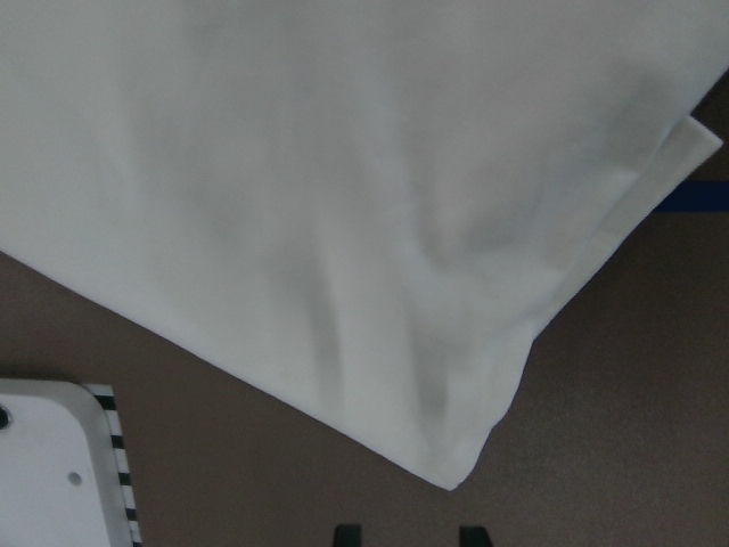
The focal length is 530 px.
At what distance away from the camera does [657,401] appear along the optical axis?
19.7cm

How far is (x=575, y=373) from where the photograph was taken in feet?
0.65

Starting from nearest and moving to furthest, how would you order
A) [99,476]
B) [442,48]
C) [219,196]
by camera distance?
[442,48] < [219,196] < [99,476]

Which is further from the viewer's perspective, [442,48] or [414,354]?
[414,354]

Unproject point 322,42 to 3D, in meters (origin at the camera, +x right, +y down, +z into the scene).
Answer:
(-0.015, -0.078, 0.180)

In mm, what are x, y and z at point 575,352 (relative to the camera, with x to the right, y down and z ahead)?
(78, 30, 197)

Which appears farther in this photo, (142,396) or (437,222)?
(142,396)

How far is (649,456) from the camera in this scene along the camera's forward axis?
20.4 cm

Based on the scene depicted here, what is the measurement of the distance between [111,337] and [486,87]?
182 mm

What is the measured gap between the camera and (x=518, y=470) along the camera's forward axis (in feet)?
0.70

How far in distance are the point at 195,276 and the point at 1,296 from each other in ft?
0.31

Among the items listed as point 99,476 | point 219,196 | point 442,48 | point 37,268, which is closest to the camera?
point 442,48

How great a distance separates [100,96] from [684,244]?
0.22 m

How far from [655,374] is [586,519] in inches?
2.72

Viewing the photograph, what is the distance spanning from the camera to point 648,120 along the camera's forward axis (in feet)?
0.56

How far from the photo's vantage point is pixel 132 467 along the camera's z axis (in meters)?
0.24

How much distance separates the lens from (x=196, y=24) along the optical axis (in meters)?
0.19

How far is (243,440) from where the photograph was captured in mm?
232

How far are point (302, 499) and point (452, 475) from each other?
7.0 centimetres

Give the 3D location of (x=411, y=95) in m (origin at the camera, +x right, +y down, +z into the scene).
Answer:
(0.016, -0.061, 0.181)

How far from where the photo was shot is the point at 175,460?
24.0 centimetres

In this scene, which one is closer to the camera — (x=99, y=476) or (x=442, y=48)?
(x=442, y=48)

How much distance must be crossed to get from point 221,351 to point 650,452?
0.573 ft
